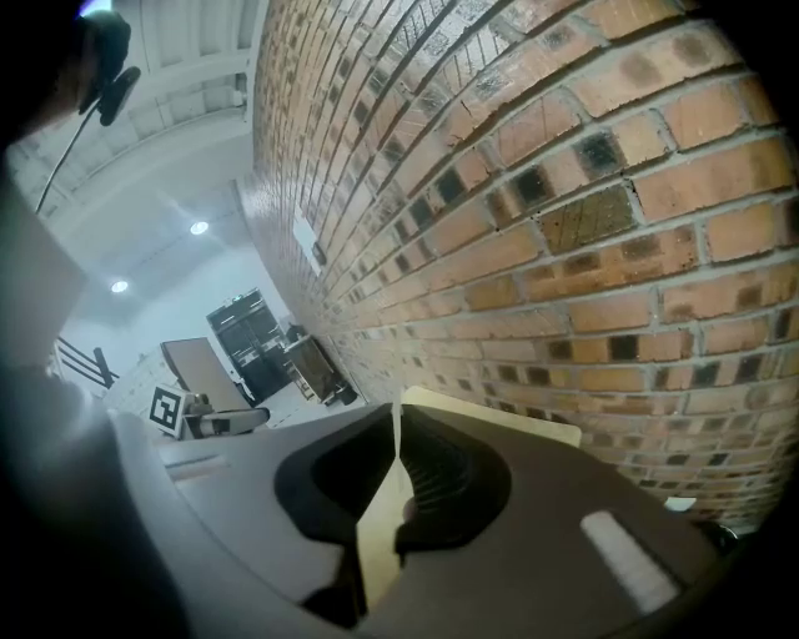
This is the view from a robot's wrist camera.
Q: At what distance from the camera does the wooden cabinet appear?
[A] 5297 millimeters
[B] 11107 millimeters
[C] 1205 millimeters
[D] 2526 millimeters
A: D
